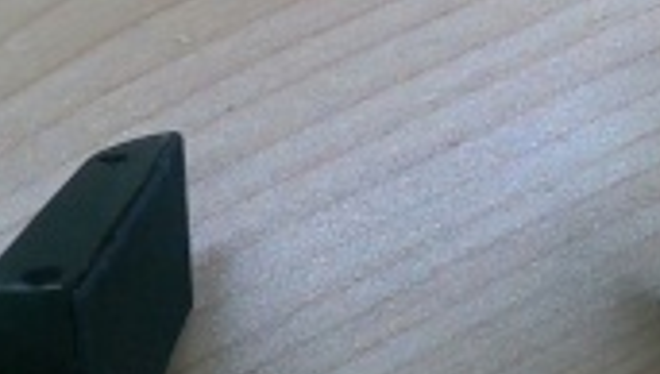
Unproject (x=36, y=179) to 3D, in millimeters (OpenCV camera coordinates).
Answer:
(-40, -1, 116)

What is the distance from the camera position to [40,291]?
0.212ft

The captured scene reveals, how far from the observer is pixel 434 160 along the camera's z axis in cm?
11.8

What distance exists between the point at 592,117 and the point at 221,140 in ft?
0.18

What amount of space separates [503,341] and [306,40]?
2.11 inches

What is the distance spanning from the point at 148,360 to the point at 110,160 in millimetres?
22

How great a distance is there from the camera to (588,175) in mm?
117

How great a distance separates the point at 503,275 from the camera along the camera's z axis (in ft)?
0.36

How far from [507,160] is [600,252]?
1.8cm

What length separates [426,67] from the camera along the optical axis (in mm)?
126

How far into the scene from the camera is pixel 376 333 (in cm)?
10.7

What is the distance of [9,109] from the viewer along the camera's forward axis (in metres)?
0.12

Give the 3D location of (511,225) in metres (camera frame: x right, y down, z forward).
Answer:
(0.025, 0.005, 0.114)

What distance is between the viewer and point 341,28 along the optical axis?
129 millimetres

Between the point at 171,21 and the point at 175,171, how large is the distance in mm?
47

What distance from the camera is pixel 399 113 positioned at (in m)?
0.12

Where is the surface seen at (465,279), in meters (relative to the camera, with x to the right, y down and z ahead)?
(0.018, 0.012, 0.110)
